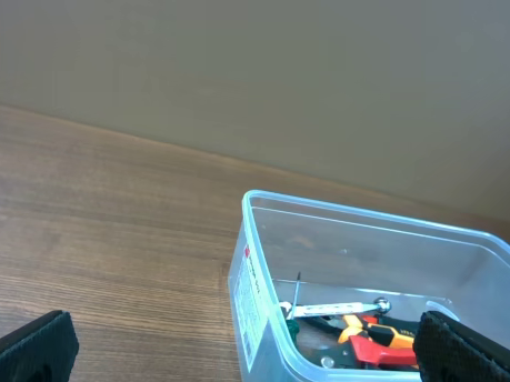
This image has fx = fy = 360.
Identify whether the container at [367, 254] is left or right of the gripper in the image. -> right
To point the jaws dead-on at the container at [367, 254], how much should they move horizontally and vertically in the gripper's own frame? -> 5.0 inches right; 5.8 inches down
